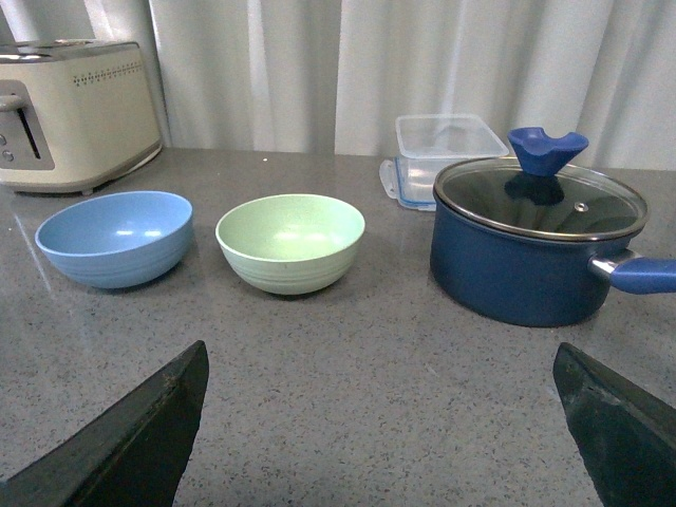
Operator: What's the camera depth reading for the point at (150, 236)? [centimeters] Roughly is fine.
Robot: 44
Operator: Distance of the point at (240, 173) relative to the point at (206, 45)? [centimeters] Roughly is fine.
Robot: 22
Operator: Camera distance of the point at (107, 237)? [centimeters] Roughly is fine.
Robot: 43
